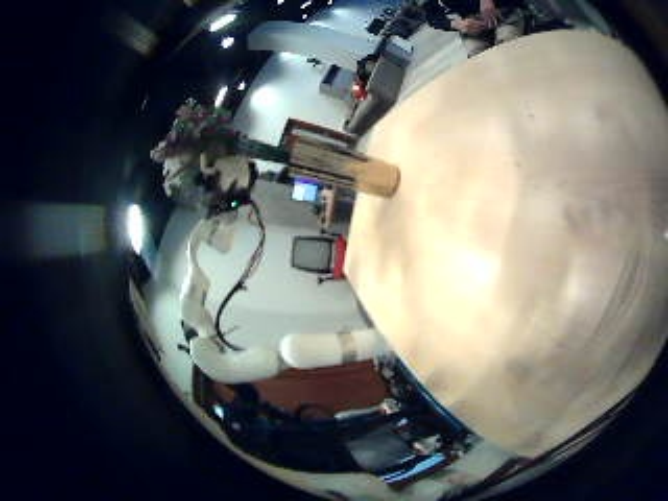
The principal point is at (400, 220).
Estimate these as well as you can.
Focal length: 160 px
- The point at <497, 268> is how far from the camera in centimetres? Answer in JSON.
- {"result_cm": 18.1}
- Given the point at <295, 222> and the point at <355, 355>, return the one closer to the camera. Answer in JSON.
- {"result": "point at <355, 355>"}
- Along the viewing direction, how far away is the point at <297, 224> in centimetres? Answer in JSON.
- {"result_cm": 215.6}
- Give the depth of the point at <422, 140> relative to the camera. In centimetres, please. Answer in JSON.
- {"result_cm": 36.8}
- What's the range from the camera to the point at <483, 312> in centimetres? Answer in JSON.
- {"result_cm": 18.2}
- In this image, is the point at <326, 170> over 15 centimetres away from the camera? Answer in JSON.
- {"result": true}
